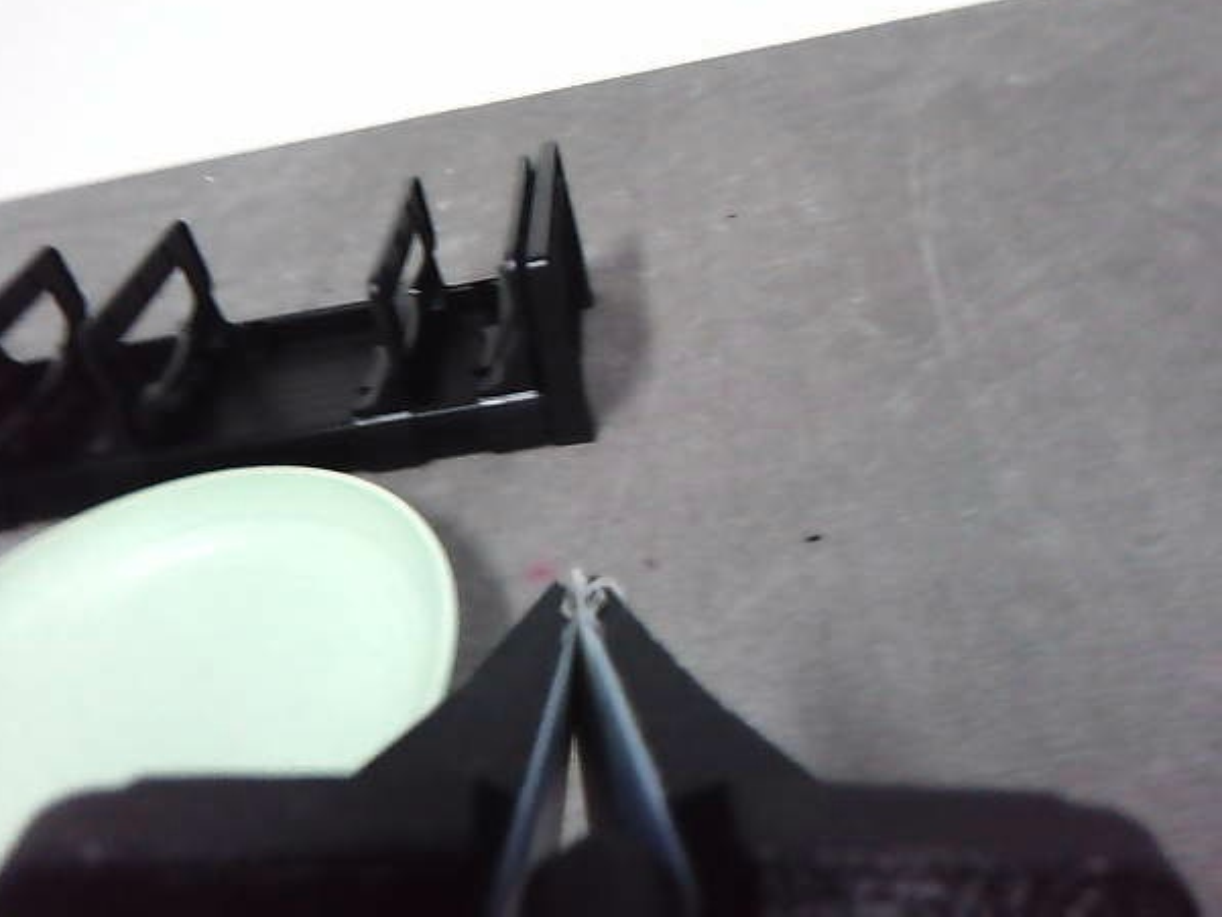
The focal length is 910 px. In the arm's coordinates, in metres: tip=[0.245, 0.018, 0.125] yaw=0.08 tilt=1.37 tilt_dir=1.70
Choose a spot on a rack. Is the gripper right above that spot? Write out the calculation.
Rack: at (452, 358)
Spot straight below the gripper: below the image
Error right in the image: about -0.081 m
Error up in the image: about 0.260 m
Image right, in the arm's axes = (cos(yaw), sin(yaw)) = (cos(0.08), sin(0.08)) = (0.997, 0.080)
Image up, in the arm's axes = (-sin(yaw), cos(yaw)) = (-0.080, 0.997)
Move = error right * image right + error up * image up = -0.081 * (0.997, 0.080) + 0.260 * (-0.080, 0.997) = (-0.102, 0.253) m
New position = tip + move = (0.245, 0.018) + (-0.102, 0.253) = (0.143, 0.271) m
Distance to move = sqrt((-0.102)^2 + 0.253^2) = 0.273 m
Lined up (within 0.02 m)? 0.273 >= 0.02, so no
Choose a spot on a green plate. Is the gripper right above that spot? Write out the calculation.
Green plate: at (188, 623)
Spot straight below the gripper: below the image
Error right in the image: about -0.162 m
Error up in the image: about 0.130 m
Image right, in the arm's axes = (cos(yaw), sin(yaw)) = (cos(0.08), sin(0.08)) = (0.997, 0.080)
Image up, in the arm's axes = (-sin(yaw), cos(yaw)) = (-0.080, 0.997)
Move = error right * image right + error up * image up = -0.162 * (0.997, 0.080) + 0.130 * (-0.080, 0.997) = (-0.172, 0.117) m
New position = tip + move = (0.245, 0.018) + (-0.172, 0.117) = (0.073, 0.135) m
Distance to move = sqrt((-0.172)^2 + 0.117^2) = 0.208 m
Lined up (within 0.02 m)? 0.208 >= 0.02, so no
